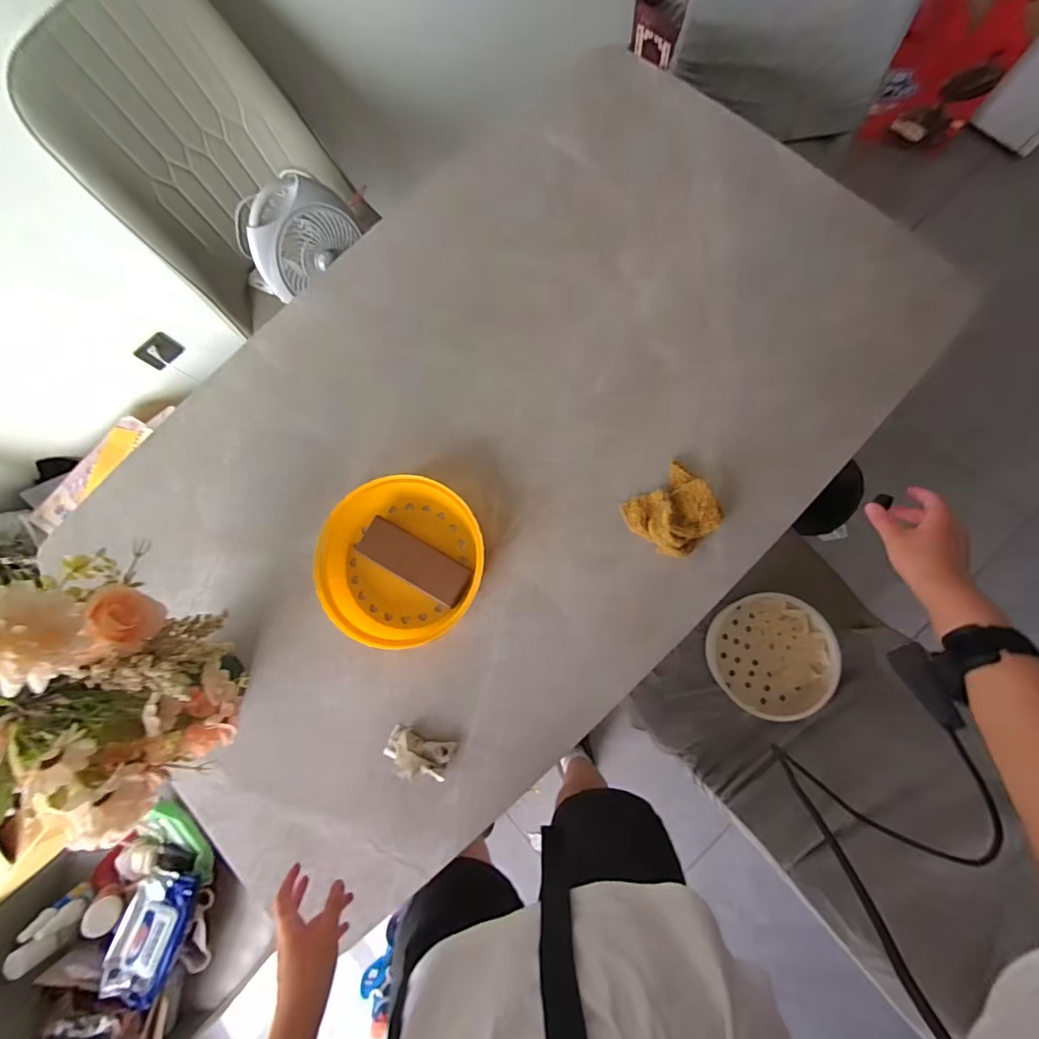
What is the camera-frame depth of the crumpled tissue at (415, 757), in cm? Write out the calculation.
Edges: (385, 746), (448, 766)
Real size across the view ≈ 8.5 cm
Size in pixels = √((448 − 385)² + (766 − 746)²) = 66 px
Focal length ≈ 460 px
Distance = focal length × real size ÷ size in pixels = 460 × 8.5 ÷ 66 = 59.2 cm
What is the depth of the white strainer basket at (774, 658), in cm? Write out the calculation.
Edges: (705, 658), (841, 658)
Real size across the view ≈ 23.5 cm
Size in pixels = 841 − 705 = 136 px
Distance = focal length × real size ÷ size in pixels = 460 × 23.5 ÷ 136 = 79.5 cm
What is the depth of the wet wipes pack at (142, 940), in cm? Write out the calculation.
Edges: (177, 872), (124, 1006)
Real size across the view ≈ 23.7 cm
Size in pixels = √((177 − 124)² + (1006 − 872)²) = 144 px
Distance = focal length × real size ÷ size in pixels = 460 × 23.7 ÷ 144 = 75.7 cm
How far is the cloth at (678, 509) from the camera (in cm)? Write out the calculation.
Edges: (643, 539), (705, 481)
Real size across the view ≈ 11.1 cm
Size in pixels = √((705 − 643)² + (539 − 481)²) = 85 px
Distance = focal length × real size ÷ size in pixels = 460 × 11.1 ÷ 85 = 60.1 cm
